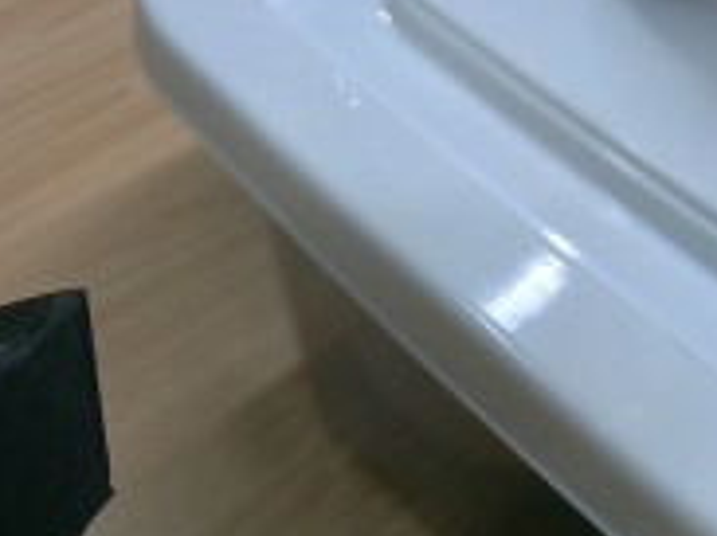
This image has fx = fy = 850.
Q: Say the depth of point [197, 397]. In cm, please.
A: 24.3 cm
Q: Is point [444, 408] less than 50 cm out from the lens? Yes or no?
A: yes
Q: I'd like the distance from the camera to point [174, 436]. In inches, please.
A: 9.3 in
